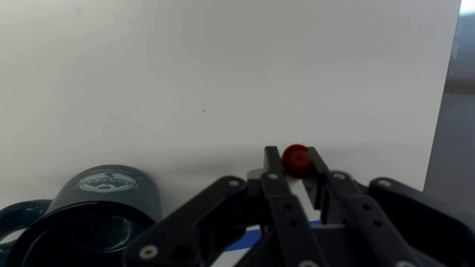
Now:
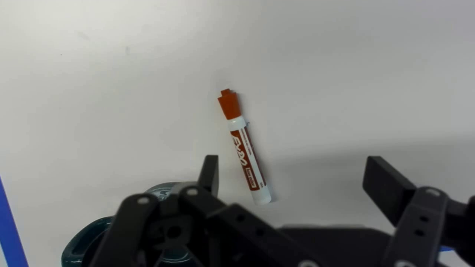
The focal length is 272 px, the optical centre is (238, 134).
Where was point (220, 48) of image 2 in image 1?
[188, 35]
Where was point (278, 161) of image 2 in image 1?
[226, 152]
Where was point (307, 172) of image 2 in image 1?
[250, 165]
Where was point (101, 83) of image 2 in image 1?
[41, 44]
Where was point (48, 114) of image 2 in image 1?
out of view
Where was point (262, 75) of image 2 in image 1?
[224, 70]
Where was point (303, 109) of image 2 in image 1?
[255, 107]
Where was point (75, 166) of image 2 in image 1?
out of view
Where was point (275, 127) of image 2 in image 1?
[228, 120]
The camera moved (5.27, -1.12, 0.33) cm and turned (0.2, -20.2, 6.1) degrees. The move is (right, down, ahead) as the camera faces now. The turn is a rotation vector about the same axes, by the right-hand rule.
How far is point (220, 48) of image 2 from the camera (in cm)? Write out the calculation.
Match in image 1: (188, 35)
Lens distortion: small
With the camera's turn undone = (188, 35) rotated by (-0.2, 20.2, -6.1) degrees = (275, 38)
Shift in x = 275 − 220 = 55 px
Pixels from centre = 275 − 238 = 37 px
Depth = (focal length × move right − pixels from centre × move ahead) ÷ shift = (272 × 5.27 − 37 × 0.33) ÷ 55 = (1433.44 − 12.21) ÷ 55 = 1421.23 ÷ 55 = 25.8 cm
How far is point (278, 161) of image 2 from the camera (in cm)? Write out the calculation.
Match in image 1: (226, 152)
Lens distortion: small
With the camera's turn undone = (226, 152) rotated by (-0.2, 20.2, -6.1) degrees = (327, 150)
Shift in x = 327 − 278 = 49 px
Pixels from centre = 327 − 238 = 89 px
Depth = (focal length × move right − pixels from centre × move ahead) ÷ shift = (272 × 5.27 − 89 × 0.33) ÷ 49 = (1433.44 − 29.37) ÷ 49 = 1404.07 ÷ 49 = 28.7 cm
